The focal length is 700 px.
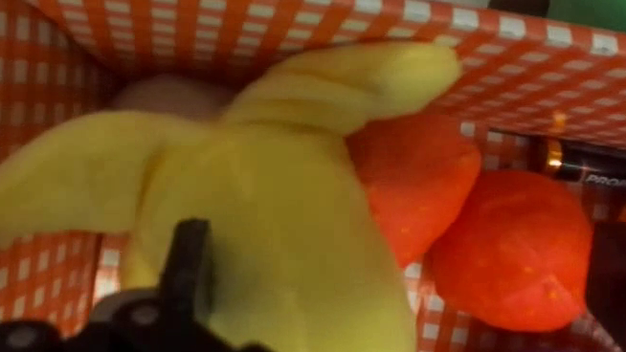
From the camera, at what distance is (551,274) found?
207 millimetres

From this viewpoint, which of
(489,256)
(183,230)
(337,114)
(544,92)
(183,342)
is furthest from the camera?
(489,256)

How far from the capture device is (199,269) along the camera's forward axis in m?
0.133

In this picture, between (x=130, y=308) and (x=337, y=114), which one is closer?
(x=130, y=308)

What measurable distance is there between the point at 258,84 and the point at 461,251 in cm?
8.8

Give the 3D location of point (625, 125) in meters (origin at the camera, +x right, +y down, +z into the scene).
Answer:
(0.091, -0.015, 0.212)

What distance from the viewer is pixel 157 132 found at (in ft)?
0.532

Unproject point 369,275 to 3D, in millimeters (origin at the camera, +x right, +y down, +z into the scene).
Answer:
(12, 22, 157)

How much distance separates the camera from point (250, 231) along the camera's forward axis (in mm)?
152

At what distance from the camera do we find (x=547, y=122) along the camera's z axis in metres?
0.225

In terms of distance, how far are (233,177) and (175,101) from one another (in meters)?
0.061

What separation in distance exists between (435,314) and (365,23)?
139 mm

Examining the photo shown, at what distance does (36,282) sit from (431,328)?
140mm

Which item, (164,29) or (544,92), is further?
(544,92)

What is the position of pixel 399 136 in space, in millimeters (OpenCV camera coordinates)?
(23, -11, 191)

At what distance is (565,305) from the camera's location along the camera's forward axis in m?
0.209

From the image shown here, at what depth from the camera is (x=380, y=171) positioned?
190mm

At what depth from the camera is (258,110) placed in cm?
16.9

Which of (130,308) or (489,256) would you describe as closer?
(130,308)

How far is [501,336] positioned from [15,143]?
182 mm

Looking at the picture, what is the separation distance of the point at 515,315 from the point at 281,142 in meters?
0.097

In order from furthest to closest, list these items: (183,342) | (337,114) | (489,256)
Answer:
(489,256) > (337,114) > (183,342)

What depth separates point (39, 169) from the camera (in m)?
0.152
